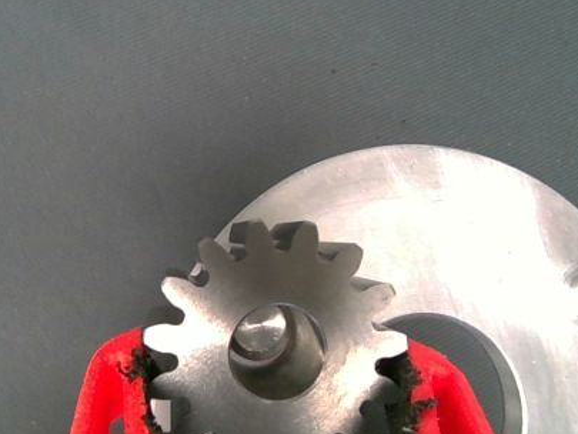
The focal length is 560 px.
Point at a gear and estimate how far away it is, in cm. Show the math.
Pixel: (277, 344)
Edges: (183, 317), (391, 397)
Size in the image = √((391 − 183)² + (397 − 317)²) = 223 px
Real size ≈ 3.4 cm
Distance = focal length × real size / size in the image = 560 × 3.4 / 223 = 8.5 cm
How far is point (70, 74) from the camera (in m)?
0.142
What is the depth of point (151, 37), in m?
0.146
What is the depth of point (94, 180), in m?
0.140
